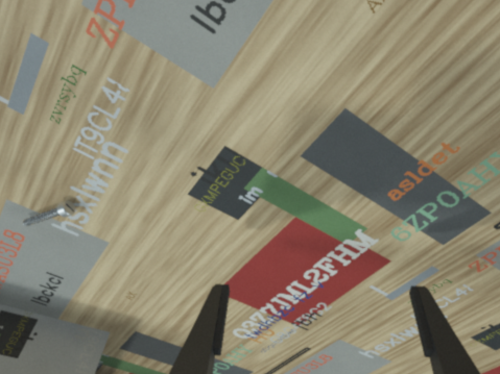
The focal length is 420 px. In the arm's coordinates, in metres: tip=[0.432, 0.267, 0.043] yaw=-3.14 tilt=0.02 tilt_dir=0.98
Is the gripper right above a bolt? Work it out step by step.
Bolt: pixel (61, 209)
Going straight down, the gripper lands at: (317, 237)
Gap right in the picture ≈ -0.091 m
Gap up in the picture ≈ 0.018 m
Picture right, in the arm's axes = (cos(yaw), sin(yaw)) = (cos(-3.14), sin(-3.14)) = (-1.000, -0.002)
Picture up, in the arm's axes = (-sin(yaw), cos(yaw)) = (0.002, -1.000)
Move = gap right × picture right + gap up × picture up = -0.091 × (-1.000, -0.002) + 0.018 × (0.002, -1.000) = (0.091, -0.018) m
Target = tip + move = (0.432, 0.267) + (0.091, -0.018) = (0.523, 0.249) m
Length of the move = √(0.091² + (-0.018)²) = 0.093 m
Lined up (within 0.02 m)? 0.093 ≥ 0.02, so no
